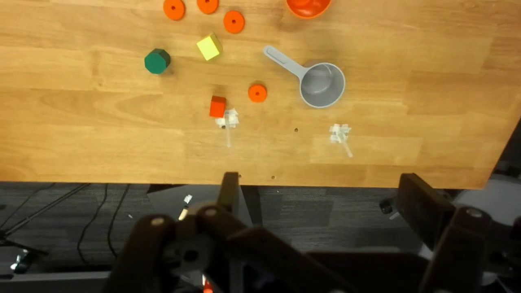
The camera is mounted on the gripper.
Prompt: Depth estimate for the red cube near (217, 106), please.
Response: 23 inches

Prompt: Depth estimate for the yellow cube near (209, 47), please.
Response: 21 inches

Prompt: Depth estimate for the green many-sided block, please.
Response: 21 inches

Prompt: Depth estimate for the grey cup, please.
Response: 24 inches

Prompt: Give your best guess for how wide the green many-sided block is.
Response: 2 inches

